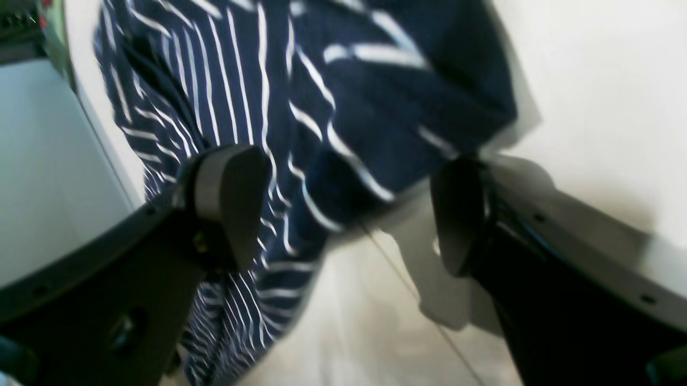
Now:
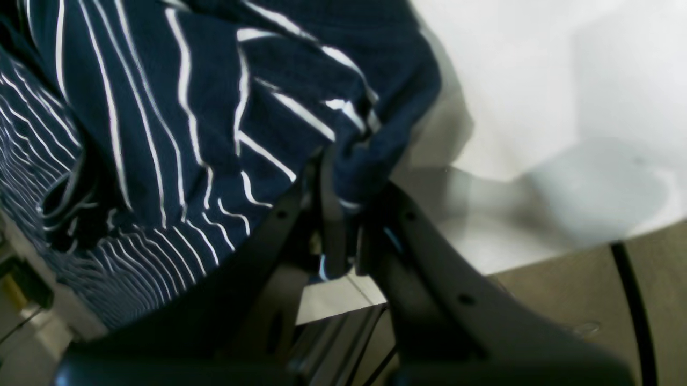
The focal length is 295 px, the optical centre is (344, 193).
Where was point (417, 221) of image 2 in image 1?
on the gripper
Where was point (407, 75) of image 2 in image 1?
moved
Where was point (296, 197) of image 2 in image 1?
moved
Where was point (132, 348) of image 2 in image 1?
on the gripper
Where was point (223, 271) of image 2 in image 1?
on the gripper
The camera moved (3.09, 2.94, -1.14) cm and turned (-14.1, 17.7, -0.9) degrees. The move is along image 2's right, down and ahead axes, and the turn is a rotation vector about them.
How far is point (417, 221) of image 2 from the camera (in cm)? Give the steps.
In image 1: it moves with the camera, so can't triangulate
Estimated depth ≈ 8.0 cm
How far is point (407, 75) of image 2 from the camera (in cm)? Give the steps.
In image 1: it moved, so can't triangulate
Estimated depth ≈ 8.9 cm
